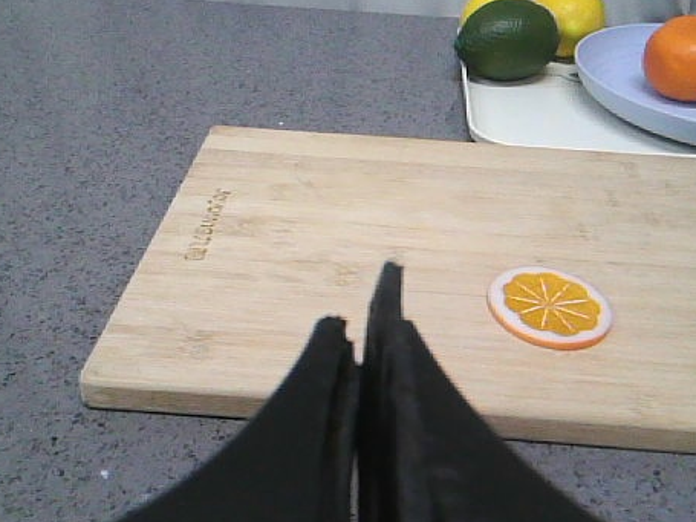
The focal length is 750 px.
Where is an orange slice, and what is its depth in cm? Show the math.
Position in the image: (543, 305)
Endpoints: (488, 290), (611, 327)
Span in pixels = √((611 − 488)² + (327 − 290)²) = 128 px
Physical span ≈ 5.9 cm
Depth = focal length × physical span / span in pixels = 750 × 5.9 / 128 = 34.6 cm
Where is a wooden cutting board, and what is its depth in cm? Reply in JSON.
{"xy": [282, 227], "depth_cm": 41.1}
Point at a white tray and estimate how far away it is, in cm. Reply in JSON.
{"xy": [543, 112], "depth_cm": 59.1}
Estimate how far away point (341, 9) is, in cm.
79.6
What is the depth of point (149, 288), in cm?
36.1
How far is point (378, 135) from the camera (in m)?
0.548
